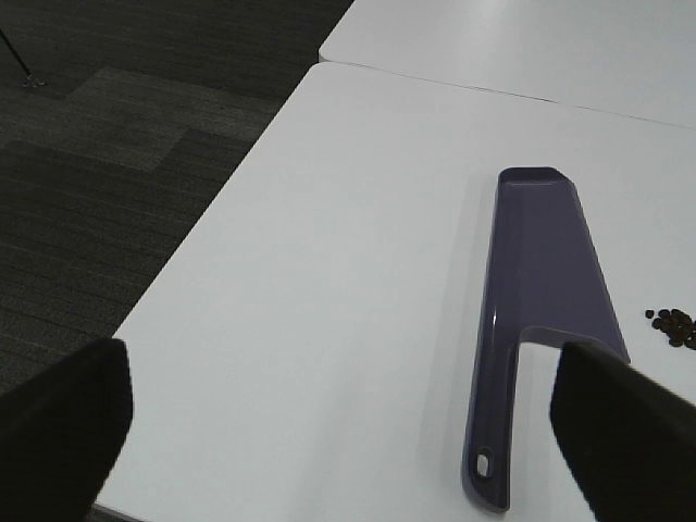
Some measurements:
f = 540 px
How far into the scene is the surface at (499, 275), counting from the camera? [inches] 18.1 inches
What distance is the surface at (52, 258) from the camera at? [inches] 56.0 inches
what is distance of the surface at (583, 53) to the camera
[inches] 28.0 inches
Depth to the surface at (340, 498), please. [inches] 13.6 inches
